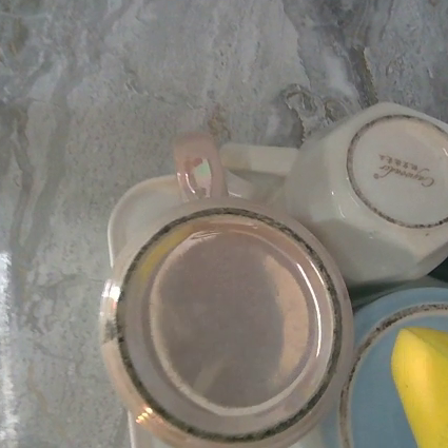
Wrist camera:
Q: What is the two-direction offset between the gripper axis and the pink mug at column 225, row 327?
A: 1.1cm right, 2.2cm down.
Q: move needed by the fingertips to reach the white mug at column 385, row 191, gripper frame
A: 7.3cm right, 0.9cm up, 6.8cm forward.
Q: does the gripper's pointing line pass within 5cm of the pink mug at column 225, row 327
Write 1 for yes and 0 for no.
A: 1
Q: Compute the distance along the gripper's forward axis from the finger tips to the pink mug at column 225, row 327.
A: About 3.1cm.
